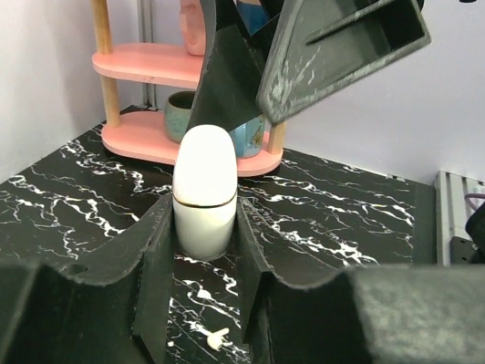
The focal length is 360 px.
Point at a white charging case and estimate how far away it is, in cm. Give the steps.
Pixel: (205, 166)
Edge pixels: (201, 259), (207, 125)
Apparent size = sqrt((207 - 201)**2 + (259 - 125)**2) = 134 px
Real size ~ 4.9 cm
Distance = focal length * real size / apparent size = 360 * 4.9 / 134 = 13.2 cm
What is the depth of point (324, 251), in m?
0.56
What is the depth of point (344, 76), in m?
0.15
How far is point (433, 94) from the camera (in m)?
0.69
